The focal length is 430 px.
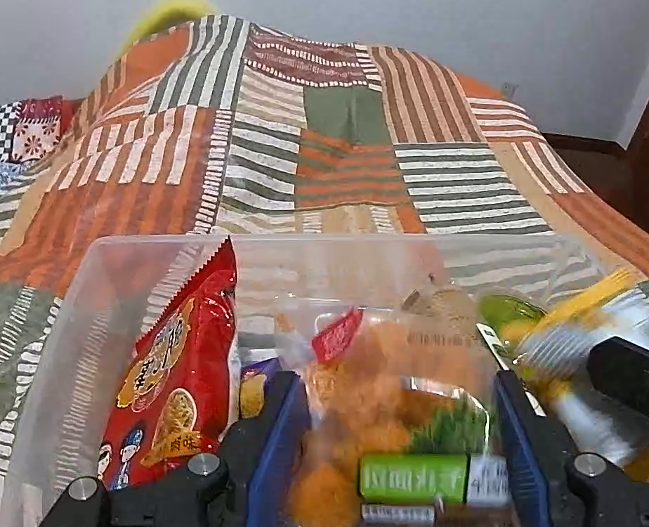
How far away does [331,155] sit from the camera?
0.475 meters

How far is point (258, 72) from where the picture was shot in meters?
0.509

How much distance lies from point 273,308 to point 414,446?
0.090 meters

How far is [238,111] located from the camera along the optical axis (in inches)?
17.54

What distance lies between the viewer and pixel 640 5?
1.322 m

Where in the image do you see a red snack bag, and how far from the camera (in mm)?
(175, 380), 139 mm

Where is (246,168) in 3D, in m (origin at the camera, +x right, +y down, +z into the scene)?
(-0.079, -0.093, 0.418)

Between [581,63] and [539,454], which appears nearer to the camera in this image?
[539,454]

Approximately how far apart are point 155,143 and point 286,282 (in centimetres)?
29.6

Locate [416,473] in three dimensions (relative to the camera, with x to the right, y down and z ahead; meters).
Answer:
(0.022, 0.054, 0.100)

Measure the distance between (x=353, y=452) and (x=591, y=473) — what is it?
2.42 inches

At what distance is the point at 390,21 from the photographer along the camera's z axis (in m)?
1.329

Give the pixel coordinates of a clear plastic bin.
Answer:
[69, 352]

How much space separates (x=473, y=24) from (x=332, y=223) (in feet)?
4.634

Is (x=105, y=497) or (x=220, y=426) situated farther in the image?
(x=220, y=426)

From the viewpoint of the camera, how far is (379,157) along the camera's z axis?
0.483 meters

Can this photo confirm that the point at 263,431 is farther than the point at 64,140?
No

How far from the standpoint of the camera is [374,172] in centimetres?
46.2

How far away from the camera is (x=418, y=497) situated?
0.323ft

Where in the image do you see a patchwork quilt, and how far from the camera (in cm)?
(287,155), 44.9 cm
